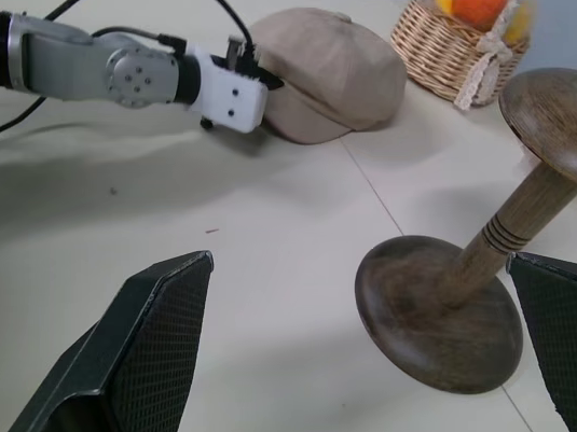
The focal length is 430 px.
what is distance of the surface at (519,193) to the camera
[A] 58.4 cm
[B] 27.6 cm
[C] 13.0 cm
[B]
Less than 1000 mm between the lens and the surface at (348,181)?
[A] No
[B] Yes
[B]
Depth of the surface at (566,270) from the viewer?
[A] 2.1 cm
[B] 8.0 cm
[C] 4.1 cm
[B]
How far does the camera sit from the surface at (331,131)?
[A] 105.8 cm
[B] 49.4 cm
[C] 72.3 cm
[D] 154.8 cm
[B]
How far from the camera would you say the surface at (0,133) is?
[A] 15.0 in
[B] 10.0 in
[A]
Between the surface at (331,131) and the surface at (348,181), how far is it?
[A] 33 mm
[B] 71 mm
[B]
